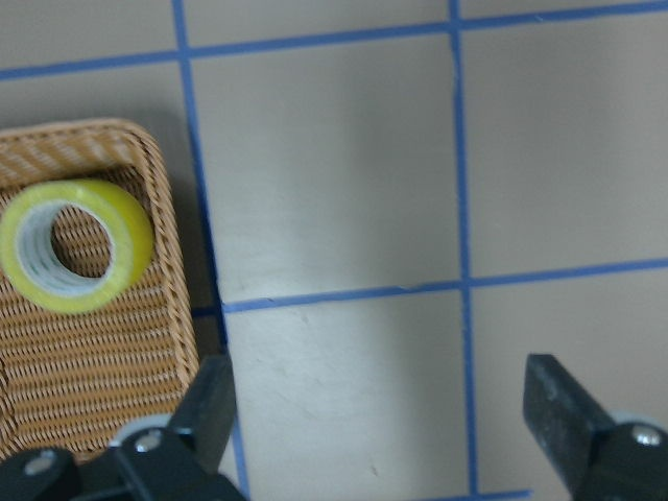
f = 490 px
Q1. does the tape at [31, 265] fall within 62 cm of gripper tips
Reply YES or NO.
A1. YES

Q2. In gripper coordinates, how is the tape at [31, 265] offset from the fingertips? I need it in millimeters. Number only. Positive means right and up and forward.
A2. -276, -27, 241

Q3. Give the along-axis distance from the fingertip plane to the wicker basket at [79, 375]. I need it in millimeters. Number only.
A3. 281

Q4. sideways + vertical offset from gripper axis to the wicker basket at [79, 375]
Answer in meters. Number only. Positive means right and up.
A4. -0.271, -0.145

